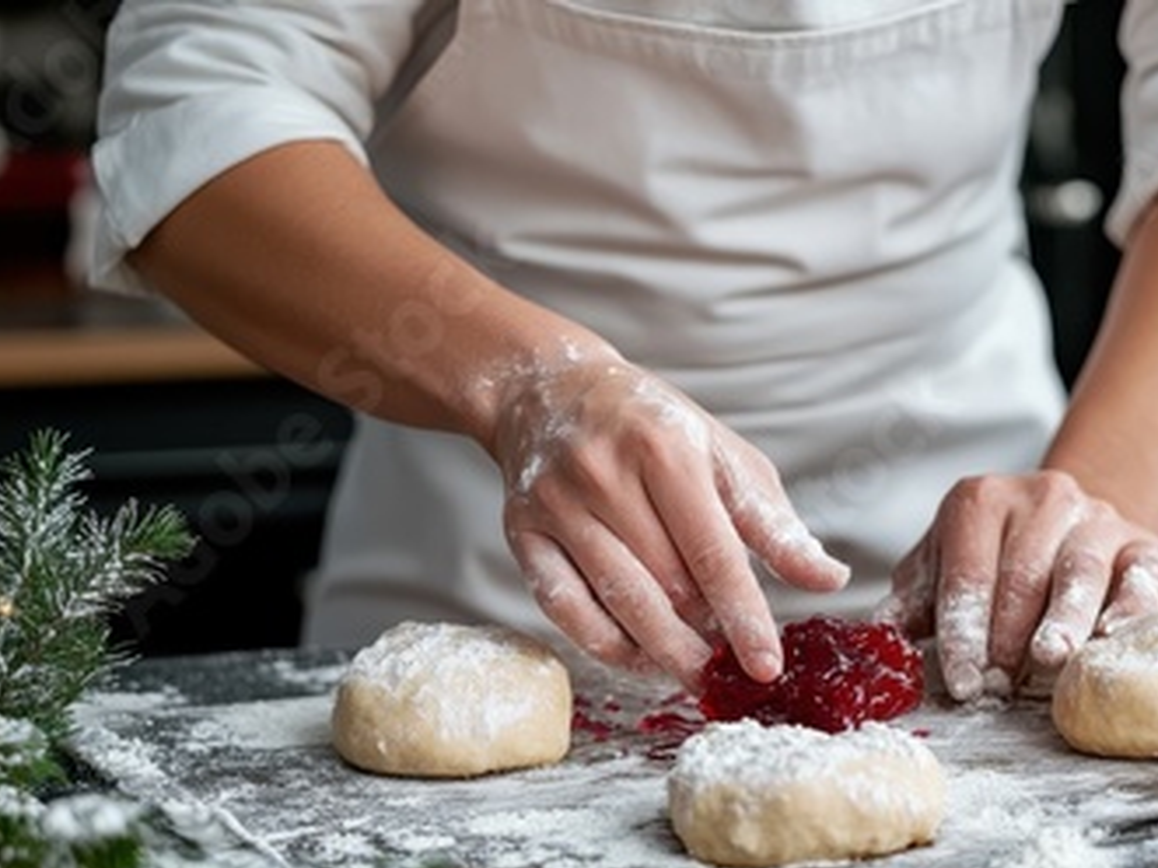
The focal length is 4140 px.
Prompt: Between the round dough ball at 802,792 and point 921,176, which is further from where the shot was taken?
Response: point 921,176

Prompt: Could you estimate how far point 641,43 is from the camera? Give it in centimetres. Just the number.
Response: 215.2

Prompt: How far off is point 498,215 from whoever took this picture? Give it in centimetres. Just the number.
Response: 223.3

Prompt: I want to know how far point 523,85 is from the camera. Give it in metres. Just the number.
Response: 2.172

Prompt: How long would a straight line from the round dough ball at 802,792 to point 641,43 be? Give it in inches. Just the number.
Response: 24.0

